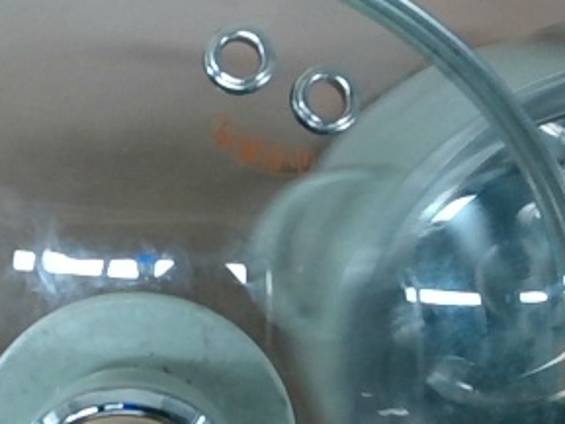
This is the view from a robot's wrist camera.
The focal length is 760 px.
Operator: So how much further back is the point at (380,321) than the point at (288,411), then?
Robot: Around 7.9 centimetres, I think.
Operator: camera to the point at (223,419) distance pls
Robot: Around 14.3 centimetres.
Operator: Assess if the point at (0,407) is at a larger distance from the camera than the point at (501,59).
Robot: no
Operator: Depth estimate for the point at (14,358), please.
Robot: I'd estimate 14.9 centimetres.
Operator: Tell me the distance from the viewpoint to the point at (51,372).
Robot: The point at (51,372) sits about 14.9 centimetres away.
Operator: dist the point at (0,407) to the point at (223,419)?
Robot: They're about 4.6 centimetres apart.
